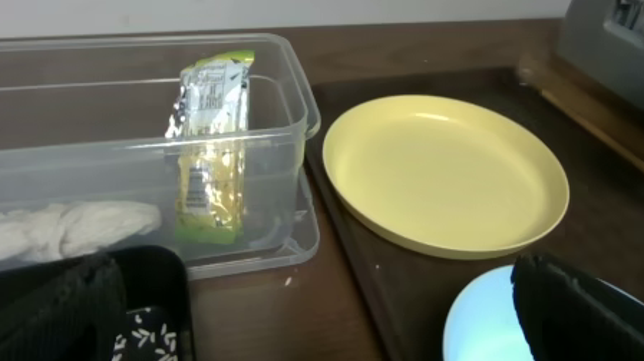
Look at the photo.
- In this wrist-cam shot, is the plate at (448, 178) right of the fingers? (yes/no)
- Yes.
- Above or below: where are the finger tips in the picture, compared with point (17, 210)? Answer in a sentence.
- In the picture, the finger tips are below point (17, 210).
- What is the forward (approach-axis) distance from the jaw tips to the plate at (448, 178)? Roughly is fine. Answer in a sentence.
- Depth-wise, along the approach, the plate at (448, 178) lies in front of the fingers by 0.24 meters.
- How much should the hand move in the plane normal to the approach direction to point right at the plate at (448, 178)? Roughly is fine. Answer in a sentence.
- Aligning the claw with the plate at (448, 178) in the gripper's own frame takes 0.10 meters right and 0.14 meters down.
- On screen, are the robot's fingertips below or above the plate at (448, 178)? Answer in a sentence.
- In the frame, the robot's fingertips are below the plate at (448, 178).
